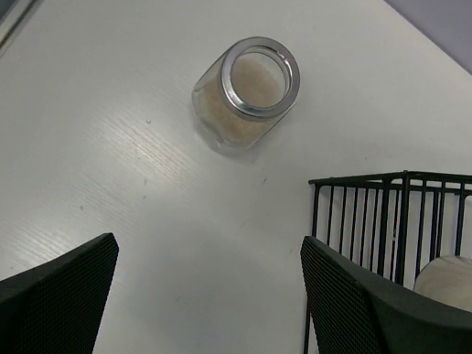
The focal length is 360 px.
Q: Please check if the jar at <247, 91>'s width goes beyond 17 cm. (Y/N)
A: N.
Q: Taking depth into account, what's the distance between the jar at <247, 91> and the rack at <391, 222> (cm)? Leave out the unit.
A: 25.0
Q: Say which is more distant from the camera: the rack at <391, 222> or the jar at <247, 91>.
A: rack
